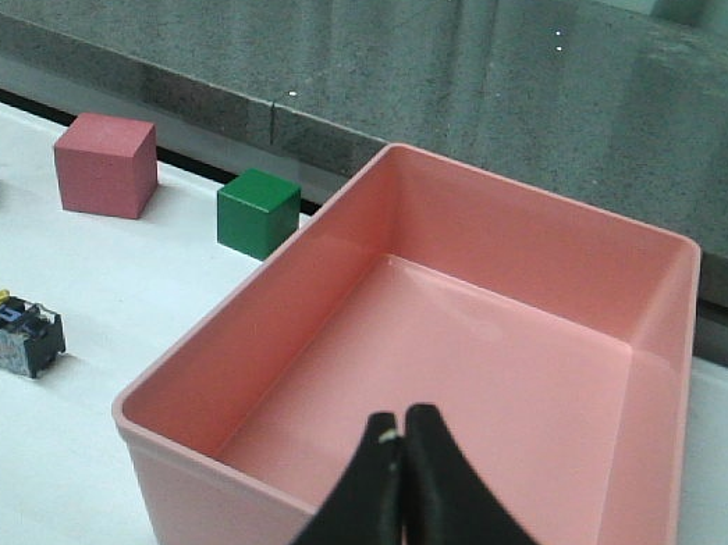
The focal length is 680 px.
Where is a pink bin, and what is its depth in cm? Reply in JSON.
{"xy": [415, 360], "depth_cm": 48.5}
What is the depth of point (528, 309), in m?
0.555
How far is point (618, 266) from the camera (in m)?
0.511
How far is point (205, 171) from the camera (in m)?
0.641
